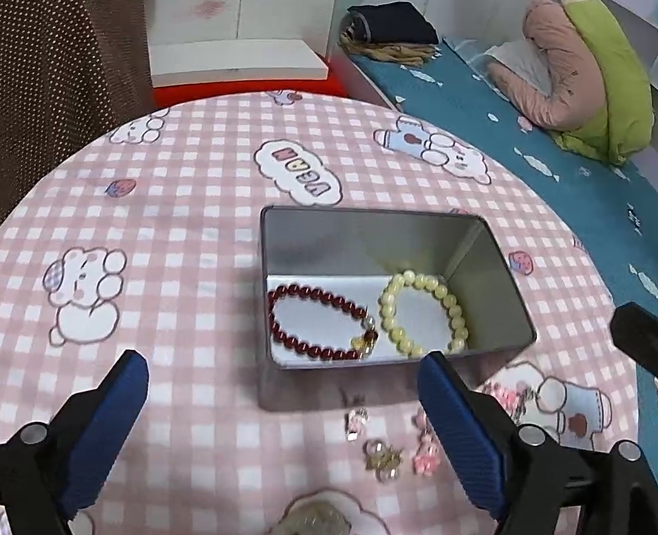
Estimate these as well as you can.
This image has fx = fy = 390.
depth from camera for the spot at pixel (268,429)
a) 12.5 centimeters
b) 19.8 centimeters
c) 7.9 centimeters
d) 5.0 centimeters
b
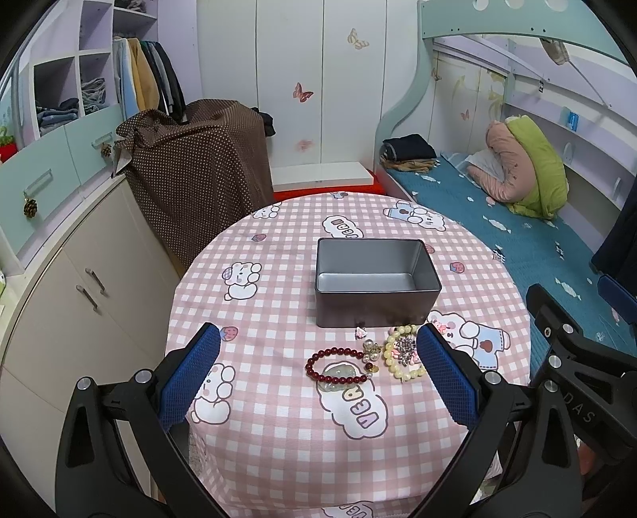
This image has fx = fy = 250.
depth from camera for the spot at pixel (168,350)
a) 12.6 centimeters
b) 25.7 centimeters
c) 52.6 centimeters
b
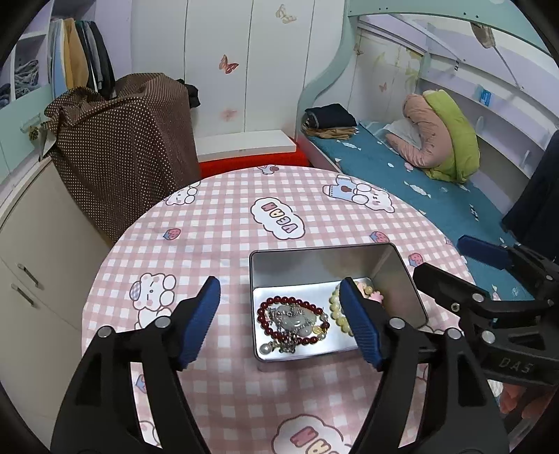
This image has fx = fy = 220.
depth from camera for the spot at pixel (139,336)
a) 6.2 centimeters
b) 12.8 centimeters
a
